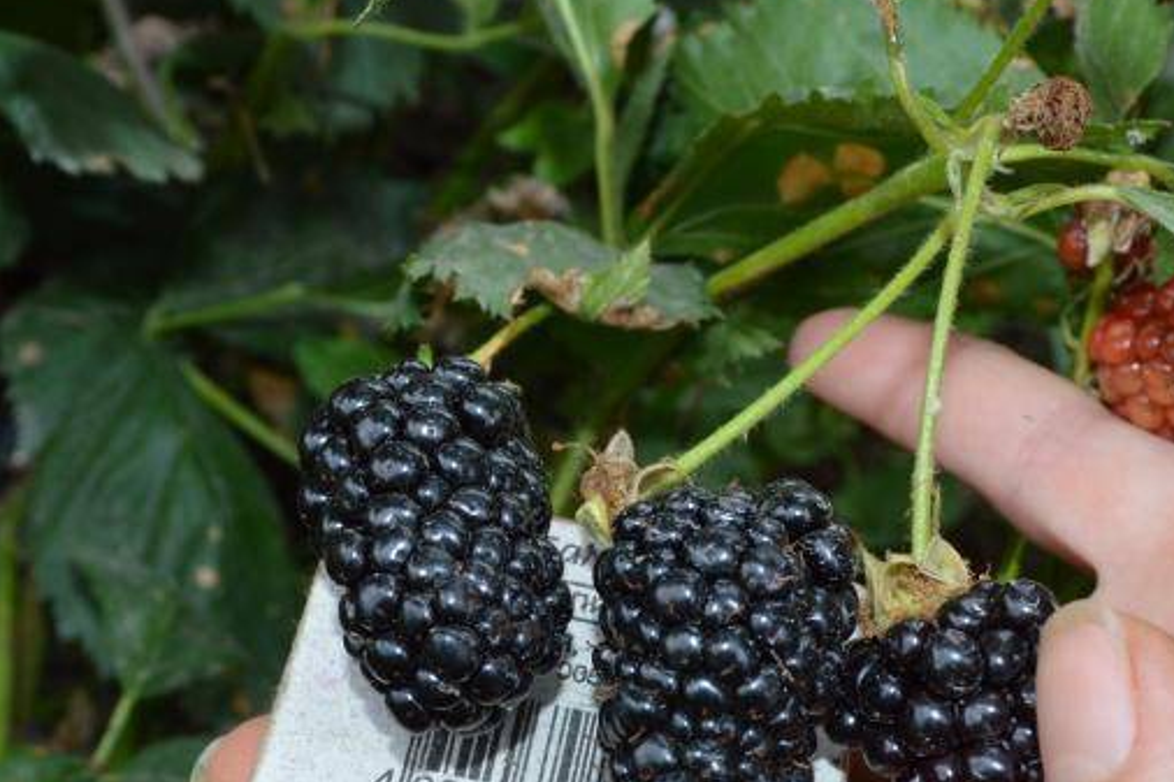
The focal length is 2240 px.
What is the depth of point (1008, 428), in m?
0.227
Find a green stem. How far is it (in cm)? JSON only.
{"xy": [940, 344], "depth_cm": 19.4}
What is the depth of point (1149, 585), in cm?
21.7
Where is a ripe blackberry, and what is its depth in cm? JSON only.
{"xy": [715, 699], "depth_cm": 17.8}
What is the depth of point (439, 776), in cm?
20.0
